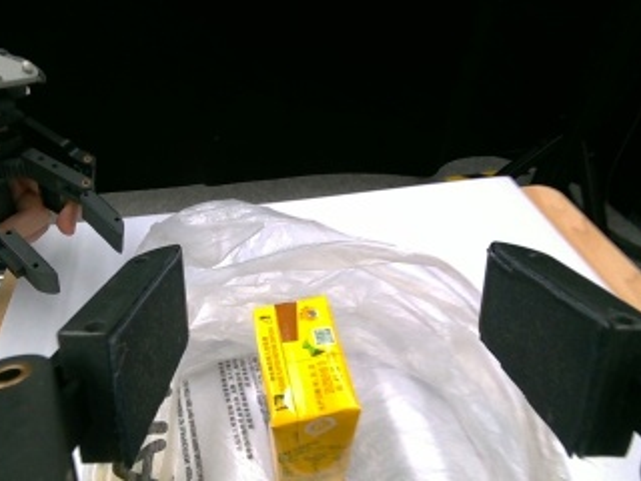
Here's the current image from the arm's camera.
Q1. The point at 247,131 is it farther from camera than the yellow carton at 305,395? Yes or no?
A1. yes

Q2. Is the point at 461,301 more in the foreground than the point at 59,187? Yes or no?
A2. yes

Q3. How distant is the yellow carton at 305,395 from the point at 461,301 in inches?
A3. 3.6 inches

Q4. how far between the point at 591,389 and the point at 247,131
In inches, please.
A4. 47.0 inches

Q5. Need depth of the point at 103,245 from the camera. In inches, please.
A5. 15.5 inches

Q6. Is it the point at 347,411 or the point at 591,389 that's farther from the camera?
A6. the point at 347,411

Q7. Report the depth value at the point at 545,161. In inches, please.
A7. 54.2 inches

